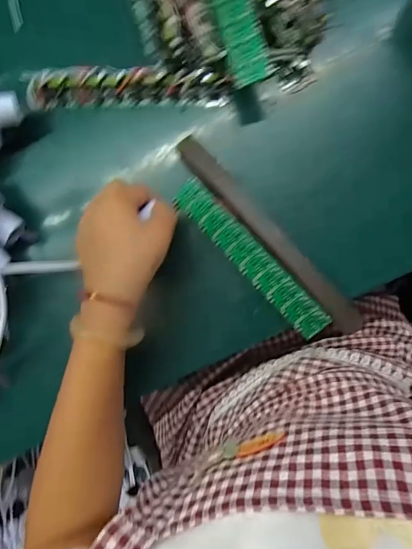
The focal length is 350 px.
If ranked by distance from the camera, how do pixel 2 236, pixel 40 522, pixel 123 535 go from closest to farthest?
pixel 123 535
pixel 40 522
pixel 2 236

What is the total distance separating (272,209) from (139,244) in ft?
0.42

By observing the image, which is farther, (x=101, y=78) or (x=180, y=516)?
(x=101, y=78)

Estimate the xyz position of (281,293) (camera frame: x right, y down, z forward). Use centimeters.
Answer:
(7.2, 1.8, 33.3)

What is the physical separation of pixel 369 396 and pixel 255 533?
0.14 m

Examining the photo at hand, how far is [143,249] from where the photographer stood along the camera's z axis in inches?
11.34

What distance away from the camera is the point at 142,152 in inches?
15.16

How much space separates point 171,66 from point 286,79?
110 millimetres

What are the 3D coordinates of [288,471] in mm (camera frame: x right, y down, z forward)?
(52, 125, 216)

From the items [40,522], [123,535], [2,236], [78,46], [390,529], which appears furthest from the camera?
[78,46]

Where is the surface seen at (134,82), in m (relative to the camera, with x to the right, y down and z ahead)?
(-0.068, -0.184, 0.346)

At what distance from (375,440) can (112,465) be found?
238 mm

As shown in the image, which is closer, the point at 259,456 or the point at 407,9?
the point at 259,456

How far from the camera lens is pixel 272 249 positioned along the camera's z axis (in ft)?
1.08

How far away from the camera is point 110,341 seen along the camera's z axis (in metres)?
0.28

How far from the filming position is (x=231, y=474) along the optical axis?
237 mm

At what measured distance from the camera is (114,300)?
278 millimetres

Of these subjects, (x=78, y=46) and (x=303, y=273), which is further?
(x=78, y=46)

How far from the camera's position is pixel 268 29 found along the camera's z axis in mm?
321

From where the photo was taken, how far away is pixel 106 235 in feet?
0.91

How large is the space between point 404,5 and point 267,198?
0.798 feet

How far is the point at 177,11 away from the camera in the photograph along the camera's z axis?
0.31m

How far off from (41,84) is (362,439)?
411 mm
